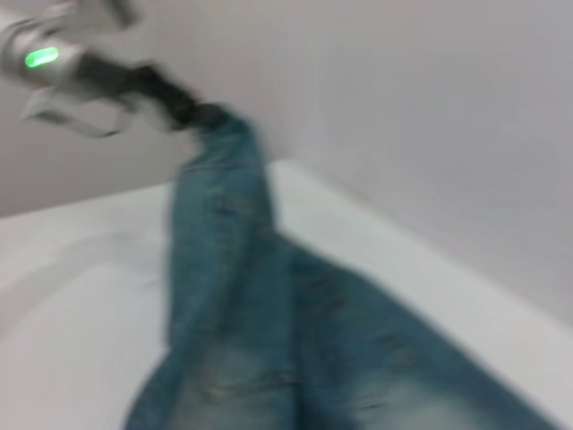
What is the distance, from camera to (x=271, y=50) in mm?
860

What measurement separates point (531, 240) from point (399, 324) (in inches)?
5.59

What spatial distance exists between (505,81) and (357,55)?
8.95 inches

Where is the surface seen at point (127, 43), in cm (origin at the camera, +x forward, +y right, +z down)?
(106.9, -32.2, -33.8)

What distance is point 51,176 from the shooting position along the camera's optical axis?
1.065 m

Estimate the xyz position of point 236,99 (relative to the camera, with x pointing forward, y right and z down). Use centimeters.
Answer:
(103.1, -10.6, -22.1)

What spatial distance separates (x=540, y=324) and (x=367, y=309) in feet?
0.524

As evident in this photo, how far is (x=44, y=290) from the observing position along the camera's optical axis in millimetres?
619

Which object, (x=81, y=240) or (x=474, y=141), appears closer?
(x=474, y=141)

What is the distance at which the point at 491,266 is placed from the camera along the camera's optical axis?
550 mm

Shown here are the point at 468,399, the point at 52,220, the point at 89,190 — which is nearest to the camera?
the point at 468,399

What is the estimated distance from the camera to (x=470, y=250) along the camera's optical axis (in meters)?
0.570

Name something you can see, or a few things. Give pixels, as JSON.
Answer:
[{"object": "shorts", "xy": [269, 340]}]

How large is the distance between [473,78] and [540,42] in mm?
77

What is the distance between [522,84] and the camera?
1.538 feet

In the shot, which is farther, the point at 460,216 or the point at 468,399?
the point at 460,216

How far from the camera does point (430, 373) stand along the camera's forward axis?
0.432 m

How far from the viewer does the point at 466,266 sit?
0.582 metres
